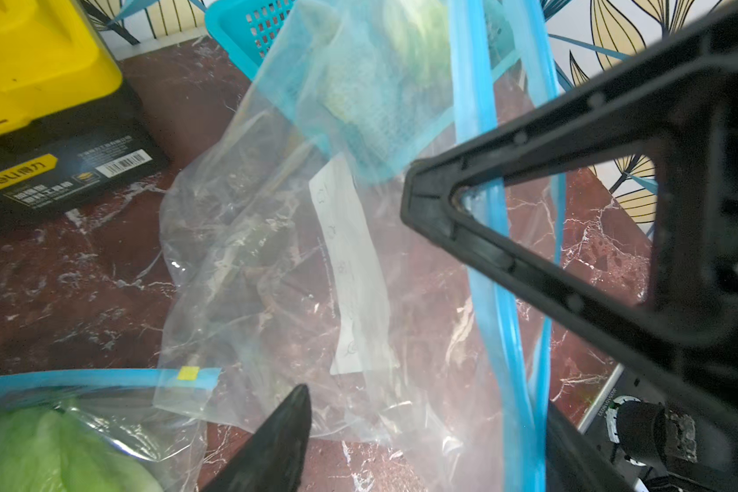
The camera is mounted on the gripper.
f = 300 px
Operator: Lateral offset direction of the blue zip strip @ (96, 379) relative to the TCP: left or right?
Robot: Left.
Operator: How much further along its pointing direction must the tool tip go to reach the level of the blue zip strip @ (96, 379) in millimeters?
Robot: 96 mm.
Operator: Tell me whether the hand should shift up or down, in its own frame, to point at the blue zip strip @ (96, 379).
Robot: Down.
